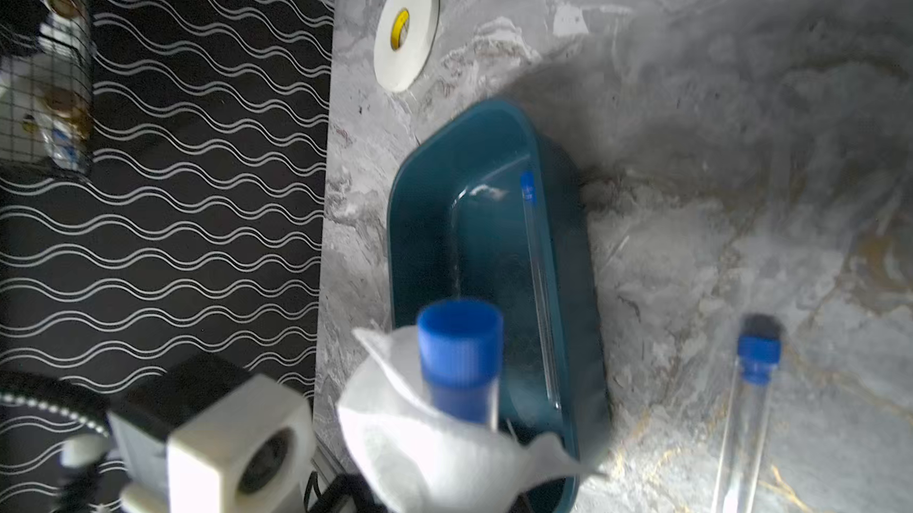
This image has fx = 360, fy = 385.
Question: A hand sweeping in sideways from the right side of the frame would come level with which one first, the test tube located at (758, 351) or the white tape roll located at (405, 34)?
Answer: the test tube

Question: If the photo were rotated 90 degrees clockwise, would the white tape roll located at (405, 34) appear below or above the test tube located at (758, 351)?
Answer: above

